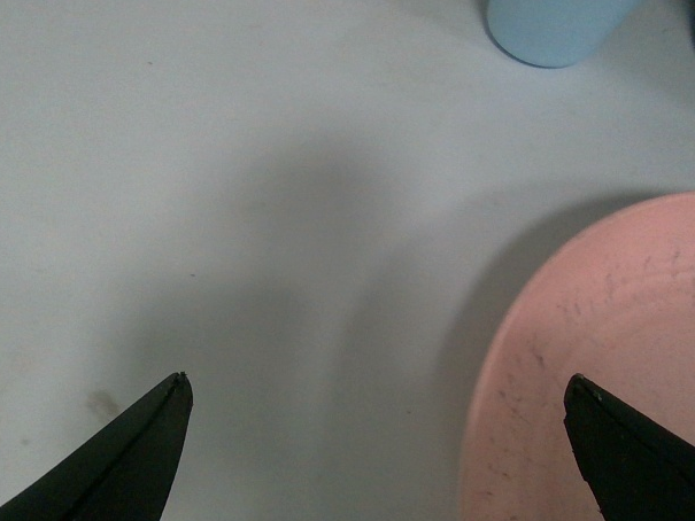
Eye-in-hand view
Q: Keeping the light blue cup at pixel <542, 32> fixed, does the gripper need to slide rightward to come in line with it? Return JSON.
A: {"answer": true}
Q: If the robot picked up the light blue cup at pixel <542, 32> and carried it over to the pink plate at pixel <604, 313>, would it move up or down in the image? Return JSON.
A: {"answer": "down"}
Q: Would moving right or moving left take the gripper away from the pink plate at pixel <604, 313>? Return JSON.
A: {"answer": "left"}
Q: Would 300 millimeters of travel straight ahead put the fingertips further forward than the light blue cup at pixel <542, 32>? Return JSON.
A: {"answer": true}
